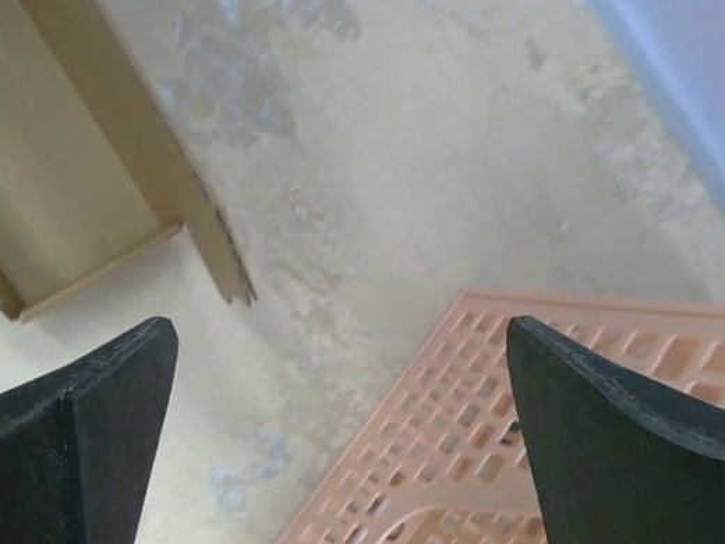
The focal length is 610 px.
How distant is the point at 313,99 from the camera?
397mm

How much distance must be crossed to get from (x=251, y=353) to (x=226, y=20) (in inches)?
8.25

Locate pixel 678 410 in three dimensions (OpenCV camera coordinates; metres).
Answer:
(0.045, 0.020, 0.088)

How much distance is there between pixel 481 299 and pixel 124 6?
0.951 feet

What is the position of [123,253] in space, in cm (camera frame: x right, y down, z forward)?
(-14.0, -1.1, 35.1)

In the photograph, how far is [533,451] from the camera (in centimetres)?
13.1

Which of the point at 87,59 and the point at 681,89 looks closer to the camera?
the point at 87,59

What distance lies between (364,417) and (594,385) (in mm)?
328

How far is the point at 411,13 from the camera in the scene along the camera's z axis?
0.43 meters

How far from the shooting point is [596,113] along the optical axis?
0.49 metres

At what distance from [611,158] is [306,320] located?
292 mm

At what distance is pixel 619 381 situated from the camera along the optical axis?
10.1cm

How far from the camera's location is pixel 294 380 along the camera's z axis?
39.4 cm

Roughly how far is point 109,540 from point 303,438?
0.30m

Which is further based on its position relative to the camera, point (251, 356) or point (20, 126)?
point (251, 356)

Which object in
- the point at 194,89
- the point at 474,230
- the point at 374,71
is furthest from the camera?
the point at 474,230

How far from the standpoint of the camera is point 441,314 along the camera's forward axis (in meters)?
0.44

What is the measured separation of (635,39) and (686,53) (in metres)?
0.04

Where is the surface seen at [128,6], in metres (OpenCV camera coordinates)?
(-0.138, -0.157, 0.350)

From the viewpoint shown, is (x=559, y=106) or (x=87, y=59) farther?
(x=559, y=106)

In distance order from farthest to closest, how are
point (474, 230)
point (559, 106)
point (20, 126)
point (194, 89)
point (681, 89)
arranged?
1. point (681, 89)
2. point (559, 106)
3. point (474, 230)
4. point (194, 89)
5. point (20, 126)

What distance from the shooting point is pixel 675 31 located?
19.45 inches

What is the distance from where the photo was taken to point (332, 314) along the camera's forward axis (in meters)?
0.40
